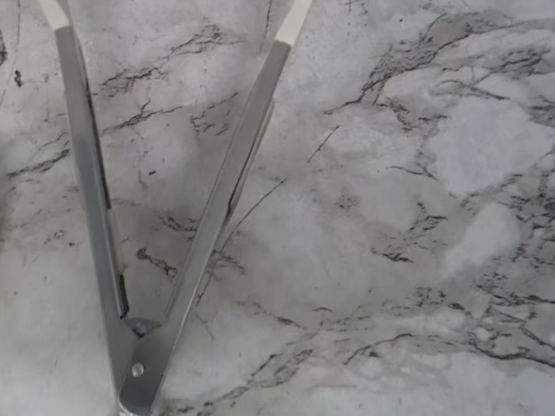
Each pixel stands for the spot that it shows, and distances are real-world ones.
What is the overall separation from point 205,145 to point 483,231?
123 millimetres

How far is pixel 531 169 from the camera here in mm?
253

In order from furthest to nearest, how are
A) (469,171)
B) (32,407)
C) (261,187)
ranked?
(469,171), (261,187), (32,407)

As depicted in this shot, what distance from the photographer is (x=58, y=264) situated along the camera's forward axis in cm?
18.7

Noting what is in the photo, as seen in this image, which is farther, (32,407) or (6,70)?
(6,70)

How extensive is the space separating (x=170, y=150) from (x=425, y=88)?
12.4cm

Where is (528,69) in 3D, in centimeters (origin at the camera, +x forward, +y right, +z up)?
(27.2, 11.0, 6.0)

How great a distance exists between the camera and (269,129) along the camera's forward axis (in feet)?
0.758

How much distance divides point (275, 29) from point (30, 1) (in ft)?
0.416

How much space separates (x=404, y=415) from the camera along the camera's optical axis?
0.203 metres

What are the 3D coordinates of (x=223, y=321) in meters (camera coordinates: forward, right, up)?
(0.197, -0.023, -0.044)

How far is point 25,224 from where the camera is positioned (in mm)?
188

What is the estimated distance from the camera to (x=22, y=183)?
0.637 feet

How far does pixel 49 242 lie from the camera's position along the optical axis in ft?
0.619

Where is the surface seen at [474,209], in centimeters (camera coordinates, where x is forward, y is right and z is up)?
(24.0, 7.9, -0.1)

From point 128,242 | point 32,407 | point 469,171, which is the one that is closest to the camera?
point 32,407

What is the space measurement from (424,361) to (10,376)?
0.167m

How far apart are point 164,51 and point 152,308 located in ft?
0.395

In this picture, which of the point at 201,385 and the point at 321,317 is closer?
the point at 201,385

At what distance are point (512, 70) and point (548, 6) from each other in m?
0.042

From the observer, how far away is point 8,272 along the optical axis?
0.590 ft

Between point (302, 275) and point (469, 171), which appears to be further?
point (469, 171)

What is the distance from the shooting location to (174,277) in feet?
0.649
